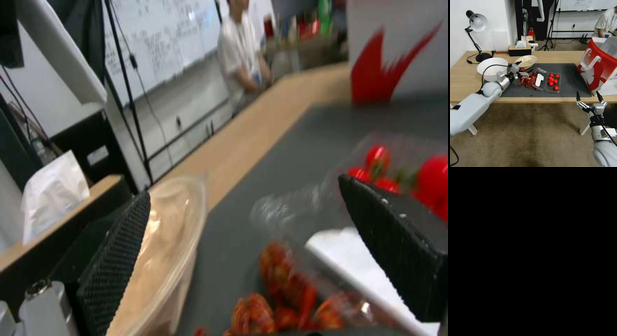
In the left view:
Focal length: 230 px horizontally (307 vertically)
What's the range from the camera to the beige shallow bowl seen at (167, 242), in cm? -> 27.8 centimeters
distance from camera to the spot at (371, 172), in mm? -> 274 millimeters
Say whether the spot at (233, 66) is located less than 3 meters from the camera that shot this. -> yes
